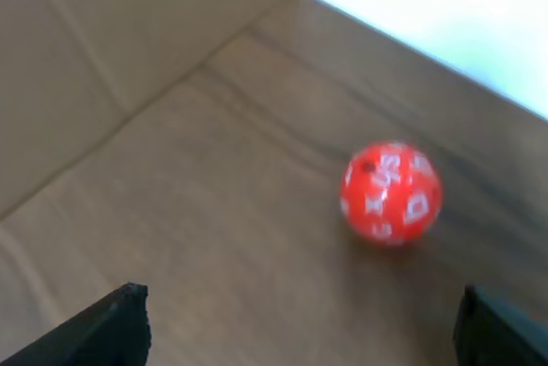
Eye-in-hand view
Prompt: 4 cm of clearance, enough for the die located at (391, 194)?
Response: Nope

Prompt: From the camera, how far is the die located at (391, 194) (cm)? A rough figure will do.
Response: 25 cm

